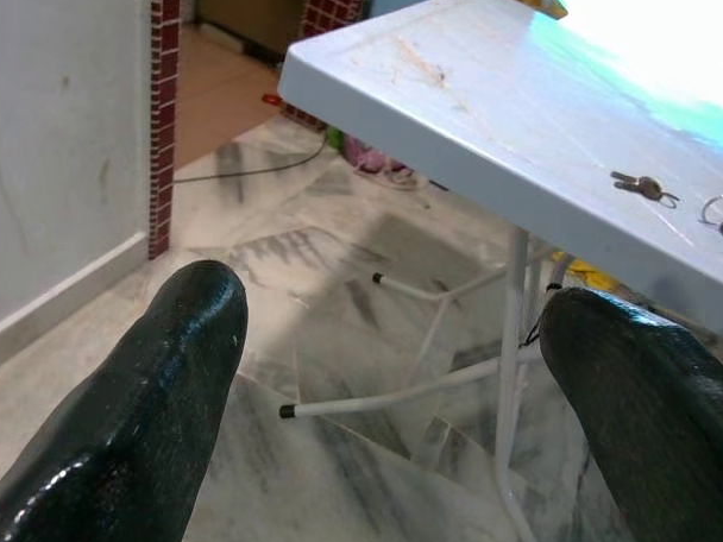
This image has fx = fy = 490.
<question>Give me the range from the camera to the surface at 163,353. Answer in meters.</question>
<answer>I'd say 0.07m.</answer>
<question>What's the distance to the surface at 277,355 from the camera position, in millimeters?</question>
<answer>It's about 1053mm away.</answer>
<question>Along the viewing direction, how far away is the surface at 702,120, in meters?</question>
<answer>Estimated at 0.75m.</answer>
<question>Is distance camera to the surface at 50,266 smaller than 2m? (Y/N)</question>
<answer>Y</answer>
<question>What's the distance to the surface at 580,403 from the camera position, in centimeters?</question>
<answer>The surface at 580,403 sits about 9cm away.</answer>
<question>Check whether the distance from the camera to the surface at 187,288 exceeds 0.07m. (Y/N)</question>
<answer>Y</answer>
